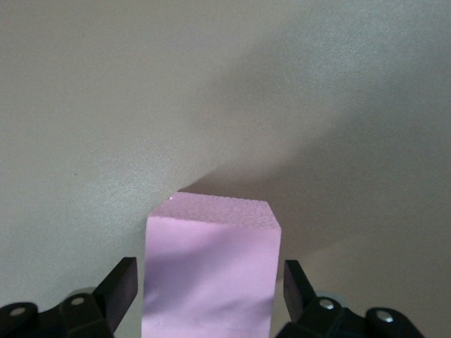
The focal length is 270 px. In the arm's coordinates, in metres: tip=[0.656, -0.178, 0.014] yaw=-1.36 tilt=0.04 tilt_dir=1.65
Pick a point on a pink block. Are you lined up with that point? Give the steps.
Pink block: pixel (212, 246)
Going straight down, the gripper lands at: (210, 275)
Gap right in the picture ~ 0.006 m
Gap up in the picture ~ 0.032 m
Picture right, in the arm's axes = (cos(yaw), sin(yaw)) = (cos(-1.36), sin(-1.36)) = (0.209, -0.978)
Picture up, in the arm's axes = (-sin(yaw), cos(yaw)) = (0.978, 0.209)
Move = gap right * picture right + gap up * picture up = 0.006 * (0.209, -0.978) + 0.032 * (0.978, 0.209) = (0.033, 0.001) m
New position = tip + move = (0.656, -0.178) + (0.033, 0.001) = (0.689, -0.177) m
Length of the move = sqrt(0.033**2 + 0.001**2) = 0.033 m
Lined up (within 0.02 m)? 0.033 >= 0.02, so no
